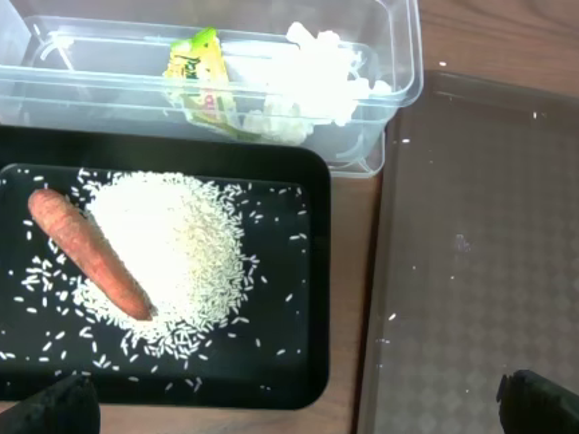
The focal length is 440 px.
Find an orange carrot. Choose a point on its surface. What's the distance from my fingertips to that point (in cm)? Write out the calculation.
Where the fingertips would meet: pixel (292, 396), depth ≈ 9.5 cm
Orange carrot: pixel (59, 219), depth ≈ 30.8 cm
Ahead = object depth - fingertip depth = 30.8 - 9.5 = 21.3 cm
Right of the fingertips ≈ -16.8 cm
Down from the fingertips ≈ -5.0 cm
Distance = sqrt(ahead^2 + right^2 + down^2) = sqrt(21.3^2 + (-16.8)^2 + (-5.0)^2) = 27.6 cm
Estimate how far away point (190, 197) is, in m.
0.349
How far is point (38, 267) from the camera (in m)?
0.320
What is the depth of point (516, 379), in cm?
9.0
